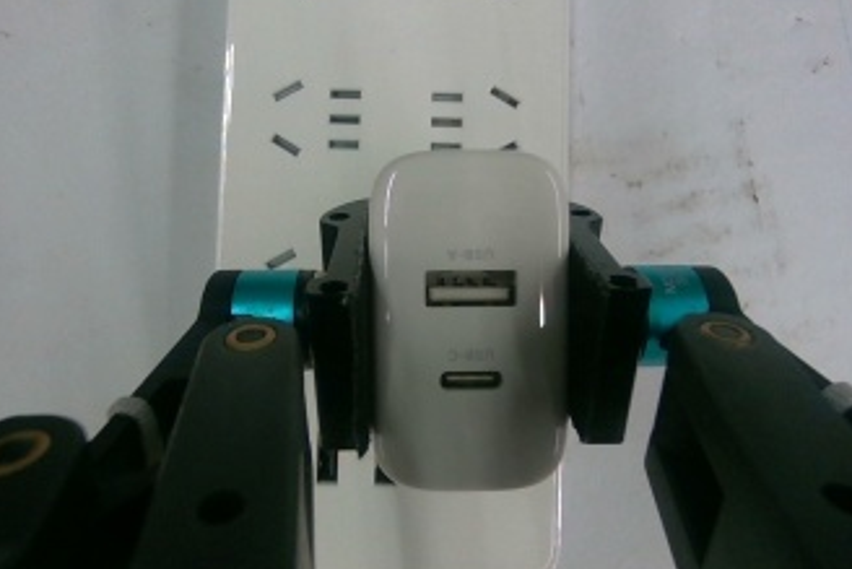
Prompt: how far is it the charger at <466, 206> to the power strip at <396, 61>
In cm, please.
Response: 6.4 cm

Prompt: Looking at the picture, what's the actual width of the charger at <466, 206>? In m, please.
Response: 0.032 m

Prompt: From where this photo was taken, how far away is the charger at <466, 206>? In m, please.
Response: 0.094 m

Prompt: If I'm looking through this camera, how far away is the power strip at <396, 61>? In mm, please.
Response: 140 mm

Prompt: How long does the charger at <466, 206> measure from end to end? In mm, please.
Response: 58 mm

